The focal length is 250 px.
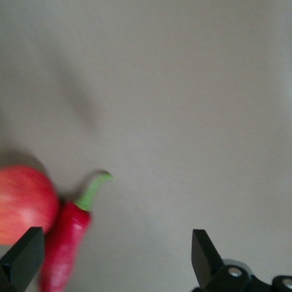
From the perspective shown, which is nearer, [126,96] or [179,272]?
[126,96]

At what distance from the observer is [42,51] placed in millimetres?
254

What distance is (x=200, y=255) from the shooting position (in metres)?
0.13

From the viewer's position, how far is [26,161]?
10.75 inches

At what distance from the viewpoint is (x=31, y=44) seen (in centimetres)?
25.0

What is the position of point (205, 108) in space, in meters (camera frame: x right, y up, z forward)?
(0.074, 0.047, 0.321)

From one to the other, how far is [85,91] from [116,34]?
0.229 ft

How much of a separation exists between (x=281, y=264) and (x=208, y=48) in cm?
37.0

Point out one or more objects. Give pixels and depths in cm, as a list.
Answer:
- red fruit (12, 204): 21.6 cm
- chili pepper (64, 246): 26.7 cm

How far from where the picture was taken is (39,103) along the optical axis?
0.26 m

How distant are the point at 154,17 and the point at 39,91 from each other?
5.89 inches

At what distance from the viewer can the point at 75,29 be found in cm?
25.9

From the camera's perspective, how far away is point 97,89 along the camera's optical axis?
0.914 ft

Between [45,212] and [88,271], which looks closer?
[45,212]

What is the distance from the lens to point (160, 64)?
29.3 cm

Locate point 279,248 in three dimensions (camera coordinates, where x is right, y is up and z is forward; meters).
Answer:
(0.217, -0.167, 0.417)

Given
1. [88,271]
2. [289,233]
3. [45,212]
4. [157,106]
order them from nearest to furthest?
[45,212], [157,106], [88,271], [289,233]

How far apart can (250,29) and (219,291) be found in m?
0.31
